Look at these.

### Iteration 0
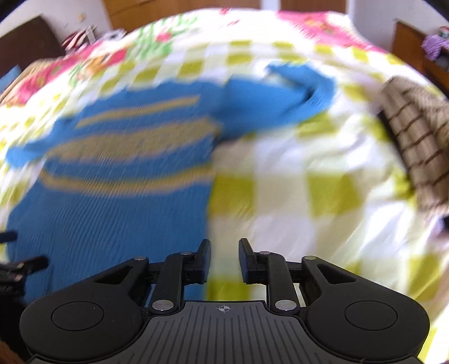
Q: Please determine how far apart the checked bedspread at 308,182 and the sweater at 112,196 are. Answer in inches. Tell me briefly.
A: Close to 9.0 inches.

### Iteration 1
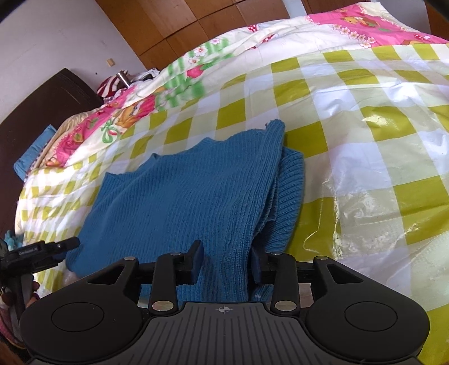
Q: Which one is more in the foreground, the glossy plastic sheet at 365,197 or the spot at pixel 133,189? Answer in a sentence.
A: The glossy plastic sheet at 365,197 is in front.
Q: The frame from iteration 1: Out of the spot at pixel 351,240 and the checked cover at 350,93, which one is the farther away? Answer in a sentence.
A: The checked cover at 350,93 sits farther back.
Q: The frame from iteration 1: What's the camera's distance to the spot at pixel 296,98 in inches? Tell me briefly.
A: Maybe 10.5 inches.
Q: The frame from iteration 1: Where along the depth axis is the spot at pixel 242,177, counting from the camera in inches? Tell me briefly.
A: 7.7 inches or so.
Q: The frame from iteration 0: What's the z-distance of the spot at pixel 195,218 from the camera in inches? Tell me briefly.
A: Approximately 7.8 inches.
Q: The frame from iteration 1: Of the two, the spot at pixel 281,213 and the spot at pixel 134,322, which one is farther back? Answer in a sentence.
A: I think the spot at pixel 281,213.
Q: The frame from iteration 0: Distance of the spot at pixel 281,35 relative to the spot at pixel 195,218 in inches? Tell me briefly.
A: Looks like 22.3 inches.
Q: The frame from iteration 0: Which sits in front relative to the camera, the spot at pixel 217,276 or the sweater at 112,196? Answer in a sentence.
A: That would be the spot at pixel 217,276.
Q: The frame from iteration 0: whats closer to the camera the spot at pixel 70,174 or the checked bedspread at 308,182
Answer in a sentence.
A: The checked bedspread at 308,182 is closer to the camera.
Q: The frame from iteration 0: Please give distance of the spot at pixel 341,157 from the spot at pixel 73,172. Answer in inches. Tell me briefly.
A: Just about 15.1 inches.
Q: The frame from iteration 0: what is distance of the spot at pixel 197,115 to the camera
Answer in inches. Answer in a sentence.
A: I'd estimate 11.4 inches.
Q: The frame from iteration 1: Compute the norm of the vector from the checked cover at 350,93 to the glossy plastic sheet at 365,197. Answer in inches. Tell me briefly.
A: About 6.2 inches, straight-line.
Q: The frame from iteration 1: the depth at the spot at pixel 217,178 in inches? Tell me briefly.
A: 9.0 inches or so.
